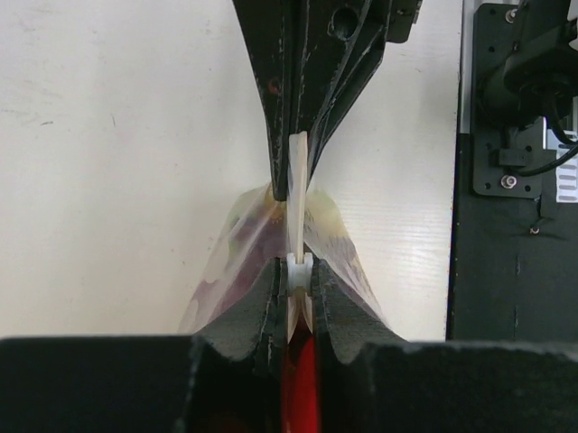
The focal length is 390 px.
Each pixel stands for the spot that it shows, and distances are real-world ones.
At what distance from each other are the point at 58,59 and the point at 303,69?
38.8 centimetres

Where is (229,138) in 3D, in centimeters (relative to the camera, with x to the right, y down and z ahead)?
(-5.8, -7.7, 39.0)

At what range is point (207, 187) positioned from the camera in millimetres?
387

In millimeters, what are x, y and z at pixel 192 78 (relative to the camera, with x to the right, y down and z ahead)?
(-96, -138, 397)

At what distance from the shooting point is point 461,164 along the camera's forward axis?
38.2 centimetres

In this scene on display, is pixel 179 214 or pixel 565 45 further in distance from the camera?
pixel 179 214

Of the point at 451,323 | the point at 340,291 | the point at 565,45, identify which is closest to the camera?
the point at 340,291

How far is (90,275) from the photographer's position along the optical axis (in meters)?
0.386

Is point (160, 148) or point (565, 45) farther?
point (160, 148)

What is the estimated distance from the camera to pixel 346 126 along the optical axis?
1.268 ft

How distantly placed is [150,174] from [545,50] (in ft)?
1.126

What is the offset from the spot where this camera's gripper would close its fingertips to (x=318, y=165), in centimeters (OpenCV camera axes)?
(2.4, -7.0, 23.7)

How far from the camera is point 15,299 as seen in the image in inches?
15.23

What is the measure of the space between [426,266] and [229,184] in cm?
20.7

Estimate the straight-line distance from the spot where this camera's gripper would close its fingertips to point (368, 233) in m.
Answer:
0.241

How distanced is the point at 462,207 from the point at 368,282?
119 millimetres

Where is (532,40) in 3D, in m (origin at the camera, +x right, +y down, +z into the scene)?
(0.168, -0.122, 0.261)

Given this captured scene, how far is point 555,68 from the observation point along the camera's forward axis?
0.845 ft

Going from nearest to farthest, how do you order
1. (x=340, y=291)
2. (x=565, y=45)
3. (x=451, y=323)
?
1. (x=340, y=291)
2. (x=565, y=45)
3. (x=451, y=323)

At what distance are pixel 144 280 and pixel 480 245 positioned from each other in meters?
0.329

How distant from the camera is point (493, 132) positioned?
14.88 inches

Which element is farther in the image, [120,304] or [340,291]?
[120,304]

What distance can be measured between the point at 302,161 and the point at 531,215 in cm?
32.7

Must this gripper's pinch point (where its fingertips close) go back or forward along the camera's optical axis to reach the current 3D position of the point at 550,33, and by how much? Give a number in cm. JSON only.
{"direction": "forward", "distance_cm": 9.7}

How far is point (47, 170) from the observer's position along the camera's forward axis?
0.396m

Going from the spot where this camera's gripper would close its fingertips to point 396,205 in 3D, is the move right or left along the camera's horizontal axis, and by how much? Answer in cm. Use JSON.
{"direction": "right", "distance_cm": 9.9}

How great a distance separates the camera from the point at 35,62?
40.7 centimetres
